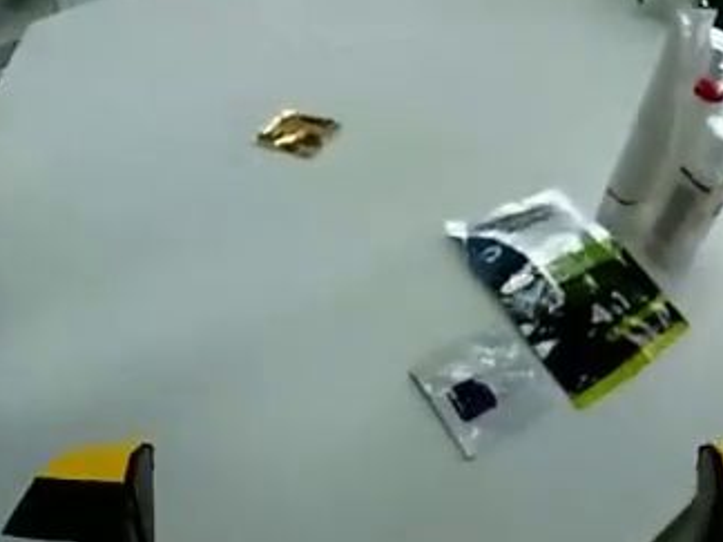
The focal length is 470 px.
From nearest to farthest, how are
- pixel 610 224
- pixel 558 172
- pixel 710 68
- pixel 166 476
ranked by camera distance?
1. pixel 166 476
2. pixel 710 68
3. pixel 610 224
4. pixel 558 172

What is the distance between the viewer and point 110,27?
65.6cm

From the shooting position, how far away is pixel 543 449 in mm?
231

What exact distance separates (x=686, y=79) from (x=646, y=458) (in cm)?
24.1

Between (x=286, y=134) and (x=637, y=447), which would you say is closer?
(x=637, y=447)

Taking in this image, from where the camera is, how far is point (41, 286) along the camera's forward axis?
0.302 meters

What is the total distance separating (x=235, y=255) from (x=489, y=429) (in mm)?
202

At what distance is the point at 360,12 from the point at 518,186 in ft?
1.453

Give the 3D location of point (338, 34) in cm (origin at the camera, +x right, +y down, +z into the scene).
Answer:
(-3.8, -31.6, 58.1)

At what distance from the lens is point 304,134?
419 millimetres

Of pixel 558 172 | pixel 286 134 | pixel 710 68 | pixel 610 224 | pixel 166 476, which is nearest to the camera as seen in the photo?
pixel 166 476

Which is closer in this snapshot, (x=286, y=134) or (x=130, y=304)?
(x=130, y=304)

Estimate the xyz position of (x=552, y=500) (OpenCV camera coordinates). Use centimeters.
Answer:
(9.6, 12.2, 21.2)

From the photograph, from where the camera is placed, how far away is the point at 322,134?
0.419 m

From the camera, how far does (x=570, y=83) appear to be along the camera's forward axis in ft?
1.658

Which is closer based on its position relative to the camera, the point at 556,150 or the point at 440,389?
the point at 440,389

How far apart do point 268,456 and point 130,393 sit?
94 mm

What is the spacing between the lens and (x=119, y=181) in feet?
1.246

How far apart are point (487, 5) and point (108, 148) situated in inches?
25.18

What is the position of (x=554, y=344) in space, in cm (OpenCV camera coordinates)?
(11.7, 4.7, 27.2)

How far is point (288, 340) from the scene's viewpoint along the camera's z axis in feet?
0.919

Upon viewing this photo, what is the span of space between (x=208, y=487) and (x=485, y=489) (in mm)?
142

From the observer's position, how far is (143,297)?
29.9 cm
